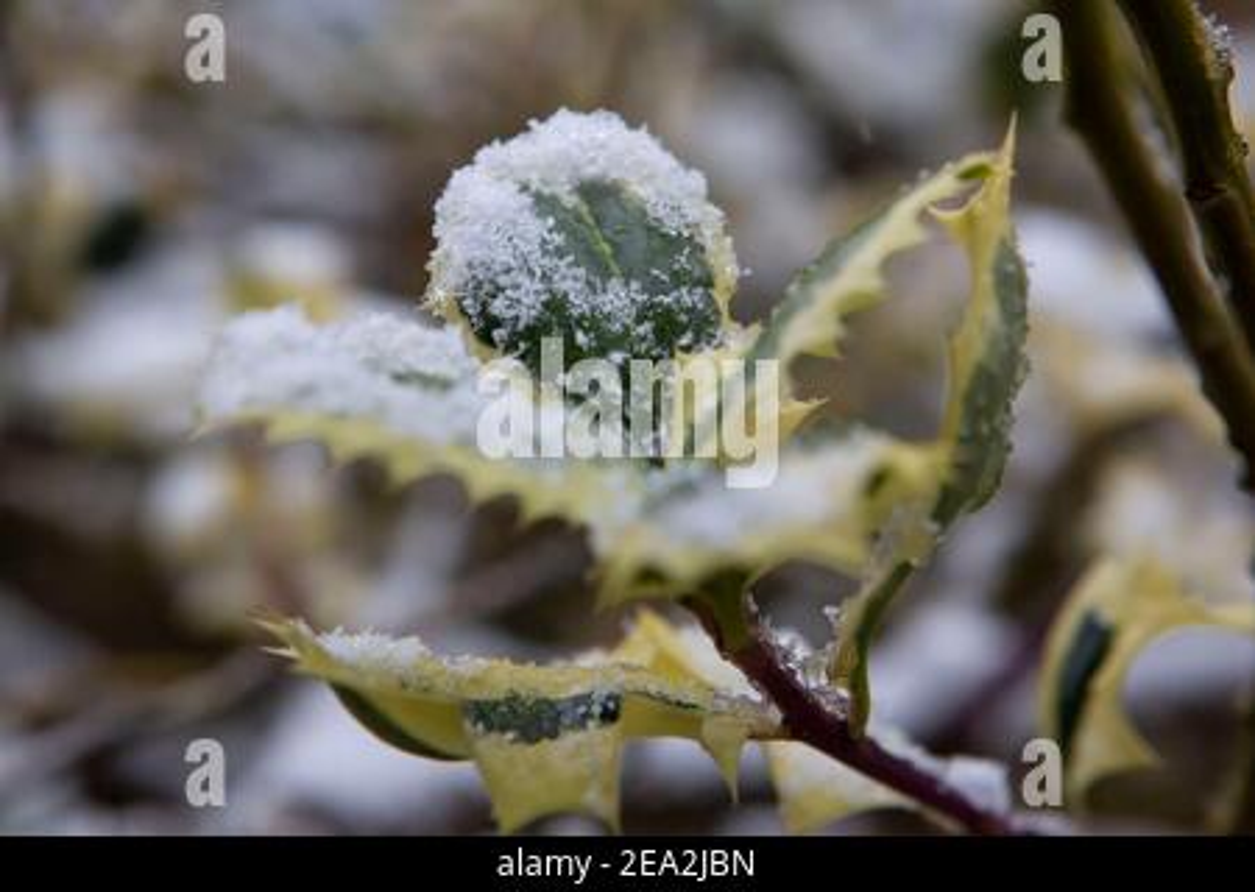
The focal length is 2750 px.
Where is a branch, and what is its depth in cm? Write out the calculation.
Pixel: (832, 717)
Edges: (687, 603), (1010, 834)
Apparent size = √((1010 - 687)² + (834 - 603)²) = 397 px
Real size ≈ 3.3 cm
Distance from the camera = focal length · real size / apparent size = 2750 · 3.3 / 397 = 22.9 cm
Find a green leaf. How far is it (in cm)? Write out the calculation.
Pixel: (960, 425)
Edges: (860, 726), (1010, 135)
Apparent size = √((1010 - 860)² + (726 - 135)²) = 610 px
Real size ≈ 4.7 cm
Distance from the camera = focal length · real size / apparent size = 2750 · 4.7 / 610 = 21.2 cm
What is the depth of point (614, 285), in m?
0.220
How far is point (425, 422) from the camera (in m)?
0.200
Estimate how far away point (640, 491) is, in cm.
19.5
